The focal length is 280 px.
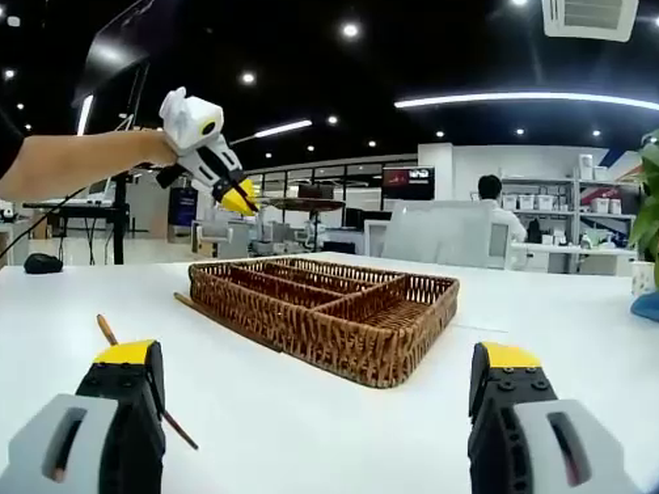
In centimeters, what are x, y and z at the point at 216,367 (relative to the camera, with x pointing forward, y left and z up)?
(22.0, 10.0, -11.3)

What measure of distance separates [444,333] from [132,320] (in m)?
0.405

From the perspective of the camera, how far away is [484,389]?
0.073 meters

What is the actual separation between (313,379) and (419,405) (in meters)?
0.094

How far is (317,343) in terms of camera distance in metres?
0.238

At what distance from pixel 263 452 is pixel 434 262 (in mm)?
1038

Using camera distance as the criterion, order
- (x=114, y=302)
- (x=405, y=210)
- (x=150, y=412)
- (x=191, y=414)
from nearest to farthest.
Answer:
(x=150, y=412), (x=191, y=414), (x=114, y=302), (x=405, y=210)

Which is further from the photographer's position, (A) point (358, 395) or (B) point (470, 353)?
(B) point (470, 353)

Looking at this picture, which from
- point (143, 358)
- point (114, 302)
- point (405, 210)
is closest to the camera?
point (143, 358)

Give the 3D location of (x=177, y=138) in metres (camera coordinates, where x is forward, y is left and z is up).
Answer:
(0.297, 0.196, 0.138)

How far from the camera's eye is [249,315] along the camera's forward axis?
0.968 feet

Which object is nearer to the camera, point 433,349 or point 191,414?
point 191,414

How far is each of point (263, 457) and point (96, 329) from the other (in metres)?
0.247

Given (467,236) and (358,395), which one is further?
(467,236)

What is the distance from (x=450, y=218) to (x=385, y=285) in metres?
0.792

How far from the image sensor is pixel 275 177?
5156 mm

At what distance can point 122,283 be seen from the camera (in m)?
0.412

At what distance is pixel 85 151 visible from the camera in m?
0.255

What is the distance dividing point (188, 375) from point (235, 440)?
0.090 meters

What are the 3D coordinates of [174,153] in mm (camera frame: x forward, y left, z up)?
(327, 217, 128)

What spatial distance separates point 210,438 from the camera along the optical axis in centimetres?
12.8

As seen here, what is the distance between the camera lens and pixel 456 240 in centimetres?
100.9

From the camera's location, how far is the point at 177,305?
365 millimetres
